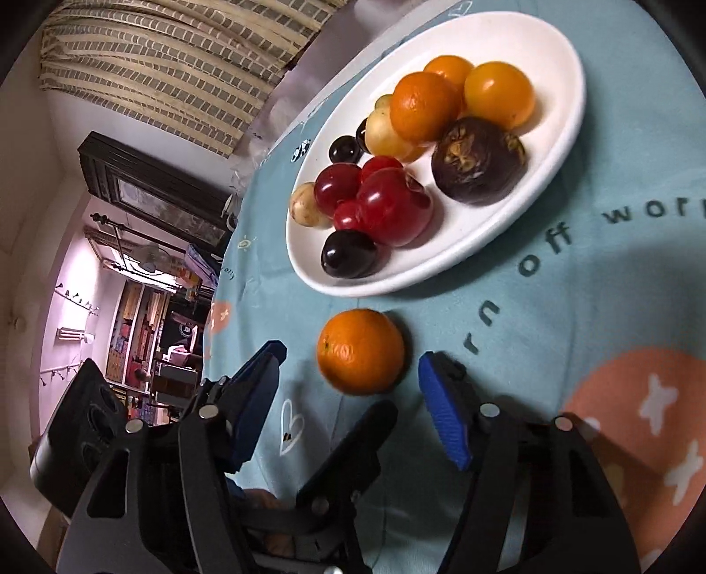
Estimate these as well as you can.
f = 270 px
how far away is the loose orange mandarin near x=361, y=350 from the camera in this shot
11.8 cm

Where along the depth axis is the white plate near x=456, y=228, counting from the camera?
12.2 cm

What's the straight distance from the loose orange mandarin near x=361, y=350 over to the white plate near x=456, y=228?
7.3 cm

